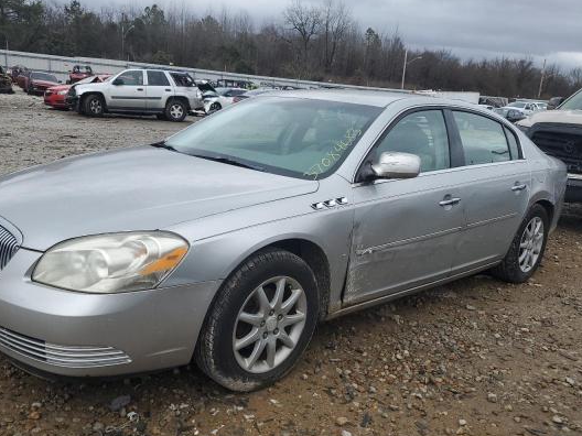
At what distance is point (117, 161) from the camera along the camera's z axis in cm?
363

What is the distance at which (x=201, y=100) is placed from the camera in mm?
21274

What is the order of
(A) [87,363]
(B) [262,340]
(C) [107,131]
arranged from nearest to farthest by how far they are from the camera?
(A) [87,363] < (B) [262,340] < (C) [107,131]

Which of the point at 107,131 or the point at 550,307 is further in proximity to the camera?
the point at 107,131

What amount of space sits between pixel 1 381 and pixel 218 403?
107cm

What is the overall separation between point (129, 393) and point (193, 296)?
69 cm

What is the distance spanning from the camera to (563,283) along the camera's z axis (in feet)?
17.6

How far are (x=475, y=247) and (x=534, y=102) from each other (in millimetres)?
46061

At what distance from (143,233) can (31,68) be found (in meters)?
59.0

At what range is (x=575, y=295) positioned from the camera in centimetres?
506

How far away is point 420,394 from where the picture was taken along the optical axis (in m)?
3.19

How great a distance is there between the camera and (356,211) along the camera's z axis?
333 cm

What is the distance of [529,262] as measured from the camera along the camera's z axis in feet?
17.1

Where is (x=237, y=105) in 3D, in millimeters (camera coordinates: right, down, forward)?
(-406, -855, 4604)

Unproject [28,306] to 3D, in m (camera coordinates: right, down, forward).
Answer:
(-1.07, 0.36, 2.42)

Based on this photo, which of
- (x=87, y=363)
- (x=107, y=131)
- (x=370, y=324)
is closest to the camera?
(x=87, y=363)

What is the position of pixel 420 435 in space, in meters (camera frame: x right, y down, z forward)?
(0.61, 1.02, 2.83)

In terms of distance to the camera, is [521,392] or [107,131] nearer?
[521,392]

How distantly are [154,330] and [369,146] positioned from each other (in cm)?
169

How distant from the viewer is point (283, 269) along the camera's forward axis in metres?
2.96

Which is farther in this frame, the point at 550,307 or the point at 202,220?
the point at 550,307

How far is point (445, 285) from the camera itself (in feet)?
16.3

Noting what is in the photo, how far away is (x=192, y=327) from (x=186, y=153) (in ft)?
4.91
